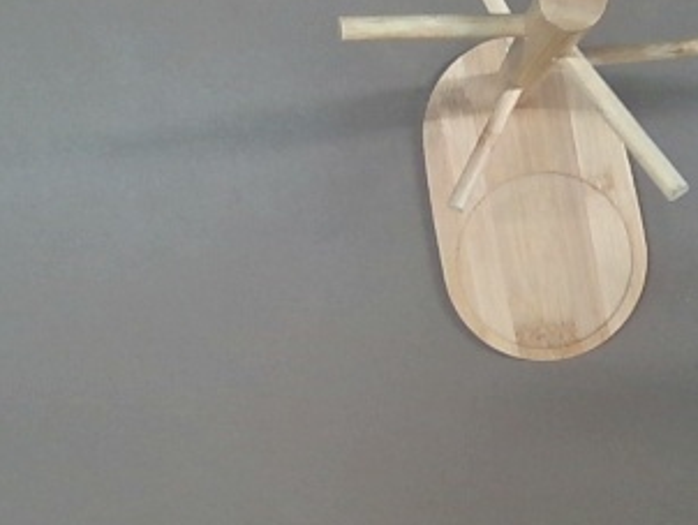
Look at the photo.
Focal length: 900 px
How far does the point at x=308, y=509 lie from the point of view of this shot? 642 mm
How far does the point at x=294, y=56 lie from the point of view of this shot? 621 mm
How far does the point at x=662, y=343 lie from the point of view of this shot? 609 mm
